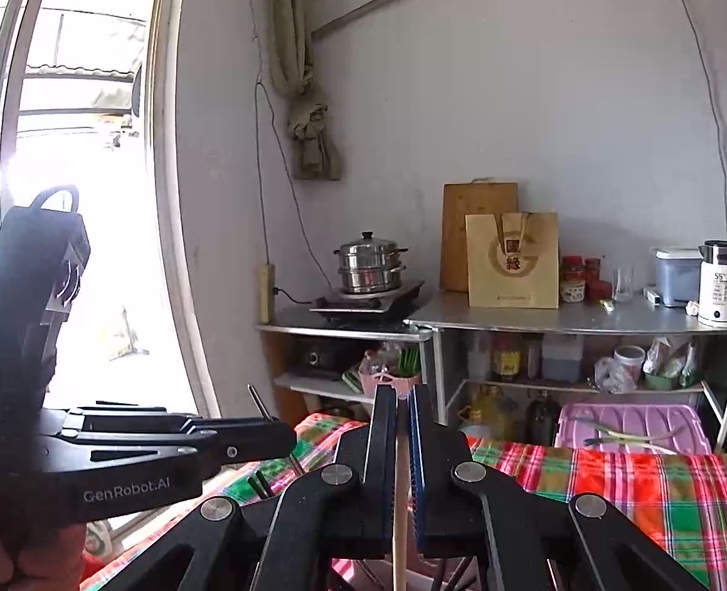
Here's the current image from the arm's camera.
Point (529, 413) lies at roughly 146 centimeters from the camera.
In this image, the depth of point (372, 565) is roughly 25 centimeters.
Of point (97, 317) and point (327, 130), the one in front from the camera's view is point (327, 130).
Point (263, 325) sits 154 centimeters from the camera.
